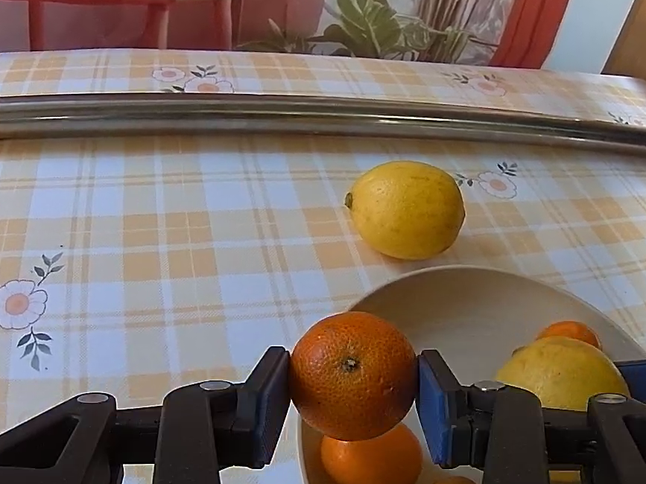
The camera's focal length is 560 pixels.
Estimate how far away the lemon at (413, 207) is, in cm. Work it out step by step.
Actual span ~ 5.9 cm
Edges: (358, 233), (458, 187)
Apparent span = sqrt((458 - 358)**2 + (233 - 187)**2) = 110 px
Distance = focal length * actual span / apparent span = 560 * 5.9 / 110 = 30.0 cm
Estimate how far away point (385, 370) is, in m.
0.133
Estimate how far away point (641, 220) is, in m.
0.411
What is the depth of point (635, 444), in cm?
8.2
